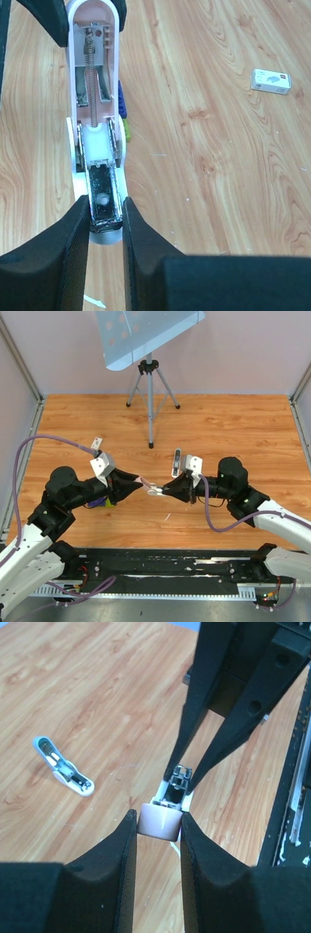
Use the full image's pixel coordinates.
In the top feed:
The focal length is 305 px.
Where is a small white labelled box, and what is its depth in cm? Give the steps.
Pixel: (271, 80)
Opposite edges: (251, 79), (291, 84)
Span in the image = sqrt((291 - 251)^2 + (84 - 79)^2) = 40 px
Real span ≈ 6.2 cm
Depth = focal length * real span / span in the image = 305 * 6.2 / 40 = 47.3 cm
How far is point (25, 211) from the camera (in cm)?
35.1
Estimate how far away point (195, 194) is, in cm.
38.0
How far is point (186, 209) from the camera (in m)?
0.368
